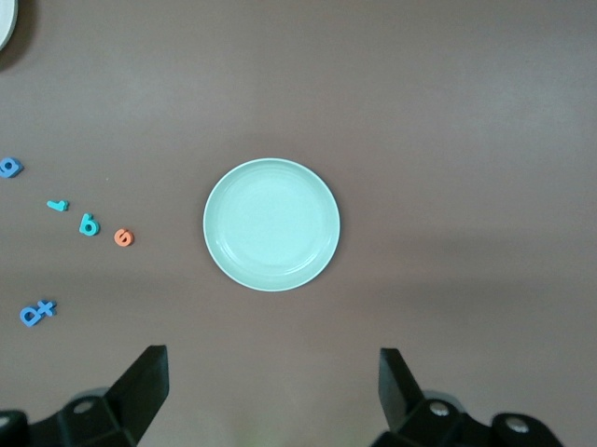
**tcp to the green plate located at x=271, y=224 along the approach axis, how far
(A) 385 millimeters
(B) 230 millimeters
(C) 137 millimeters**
A

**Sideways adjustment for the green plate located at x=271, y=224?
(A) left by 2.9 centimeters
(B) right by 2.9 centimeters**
A

